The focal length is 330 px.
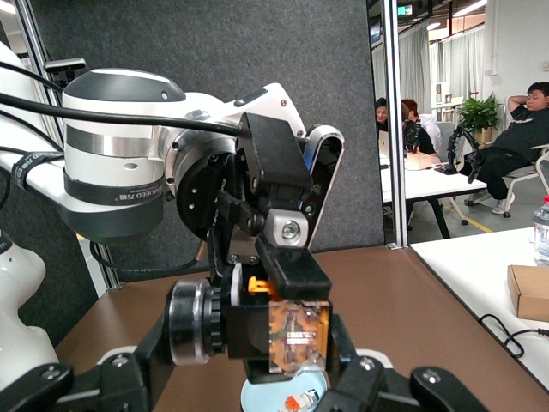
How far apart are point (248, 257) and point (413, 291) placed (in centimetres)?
93.7

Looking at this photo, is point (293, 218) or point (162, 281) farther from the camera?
point (162, 281)

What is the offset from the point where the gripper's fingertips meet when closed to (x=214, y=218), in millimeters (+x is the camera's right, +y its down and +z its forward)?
(-35, -52, 79)

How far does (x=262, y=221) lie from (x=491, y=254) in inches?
49.02

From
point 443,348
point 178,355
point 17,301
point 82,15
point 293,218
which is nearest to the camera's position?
point 178,355

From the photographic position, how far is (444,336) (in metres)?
0.813

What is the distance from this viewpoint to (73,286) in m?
1.222

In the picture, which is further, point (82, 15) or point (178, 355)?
point (82, 15)

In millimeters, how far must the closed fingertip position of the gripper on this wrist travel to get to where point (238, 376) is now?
712

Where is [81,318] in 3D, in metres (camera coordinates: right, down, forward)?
(-0.727, 0.414, 1.223)

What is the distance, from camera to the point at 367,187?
1303 mm

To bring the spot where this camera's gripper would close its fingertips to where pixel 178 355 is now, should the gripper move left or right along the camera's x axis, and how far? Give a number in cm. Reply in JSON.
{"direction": "left", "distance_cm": 2.8}

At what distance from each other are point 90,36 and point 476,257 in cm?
156.8

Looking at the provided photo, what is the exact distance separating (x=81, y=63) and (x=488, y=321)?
1463mm

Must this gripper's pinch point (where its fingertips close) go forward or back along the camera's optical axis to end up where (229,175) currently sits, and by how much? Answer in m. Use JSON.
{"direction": "forward", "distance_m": 0.050}

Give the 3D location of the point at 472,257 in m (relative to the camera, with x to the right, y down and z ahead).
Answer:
(0.678, 0.171, 1.143)

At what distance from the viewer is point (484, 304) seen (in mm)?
903

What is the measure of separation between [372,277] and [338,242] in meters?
0.268

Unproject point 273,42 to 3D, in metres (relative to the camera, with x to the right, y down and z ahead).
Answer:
(-0.013, -0.590, 1.180)

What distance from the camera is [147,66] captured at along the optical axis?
1.197 metres

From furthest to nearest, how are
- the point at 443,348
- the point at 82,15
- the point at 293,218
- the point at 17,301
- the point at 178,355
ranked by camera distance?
the point at 82,15 > the point at 443,348 > the point at 17,301 > the point at 293,218 > the point at 178,355

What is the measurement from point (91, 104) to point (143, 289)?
3.943 ft

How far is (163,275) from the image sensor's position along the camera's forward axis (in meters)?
1.356

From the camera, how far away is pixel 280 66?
119.7 cm

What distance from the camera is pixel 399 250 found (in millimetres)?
1281

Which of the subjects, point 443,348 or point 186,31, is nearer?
point 443,348

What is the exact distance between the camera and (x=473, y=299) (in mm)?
930
